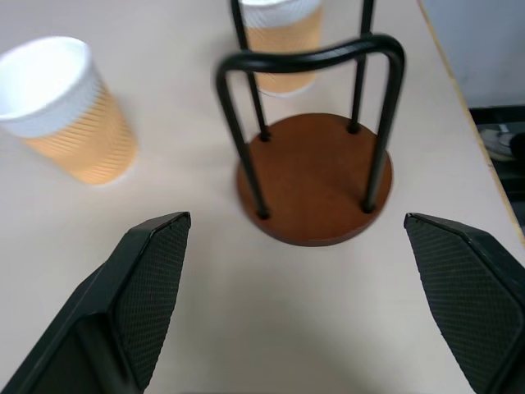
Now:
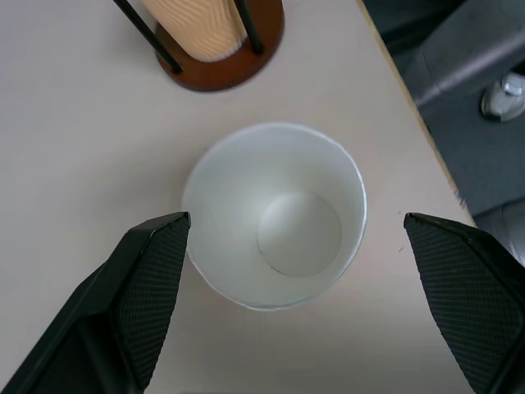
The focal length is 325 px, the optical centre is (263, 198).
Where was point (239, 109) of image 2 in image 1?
[332, 274]
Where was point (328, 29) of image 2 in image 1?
[458, 216]
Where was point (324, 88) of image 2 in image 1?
hidden
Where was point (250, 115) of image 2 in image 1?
[345, 286]
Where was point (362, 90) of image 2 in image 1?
hidden
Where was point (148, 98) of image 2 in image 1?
[227, 219]
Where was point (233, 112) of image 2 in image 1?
[324, 275]
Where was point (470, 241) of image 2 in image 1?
on the gripper
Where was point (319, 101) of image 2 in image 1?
hidden
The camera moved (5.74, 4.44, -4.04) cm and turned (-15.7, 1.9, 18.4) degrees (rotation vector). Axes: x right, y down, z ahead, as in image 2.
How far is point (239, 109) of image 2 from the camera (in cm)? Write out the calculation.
In image 1: (332, 274)
Lens distortion: small
With the camera's turn undone = (332, 274) rotated by (15.7, -1.9, -18.4) degrees = (326, 162)
Shift in x = 326 − 239 = 87 px
Pixels from centre = 326 − 263 = 63 px
Depth = (focal length × move right − pixels from centre × move ahead) / shift = (325 × 5.74 − 63 × (-4.04)) / 87 = (1865.5 − (-254.52)) / 87 = 2120.02 / 87 = 24.4 cm
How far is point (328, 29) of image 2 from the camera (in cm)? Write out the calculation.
In image 1: (458, 216)
Lens distortion: small
With the camera's turn undone = (458, 216) rotated by (15.7, -1.9, -18.4) degrees = (434, 64)
Shift in x = 434 − 328 = 106 px
Pixels from centre = 434 − 263 = 171 px
Depth = (focal length × move right − pixels from centre × move ahead) / shift = (325 × 5.74 − 171 × (-4.04)) / 106 = (1865.5 − (-690.84)) / 106 = 2556.34 / 106 = 24.1 cm
